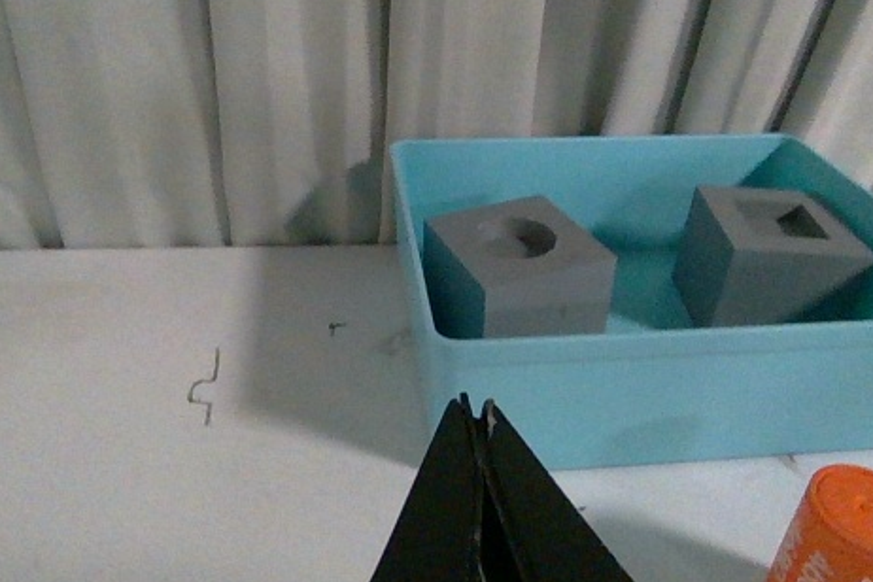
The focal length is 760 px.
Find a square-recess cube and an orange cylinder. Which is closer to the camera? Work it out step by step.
Square-recess cube: pixel (764, 254), depth ≈ 46.8 cm
Orange cylinder: pixel (862, 533), depth ≈ 29.2 cm
Compare the depths: 29.2 < 46.8
Closer: orange cylinder
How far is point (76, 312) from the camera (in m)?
0.551
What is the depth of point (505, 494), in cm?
7.9
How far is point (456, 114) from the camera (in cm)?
55.4
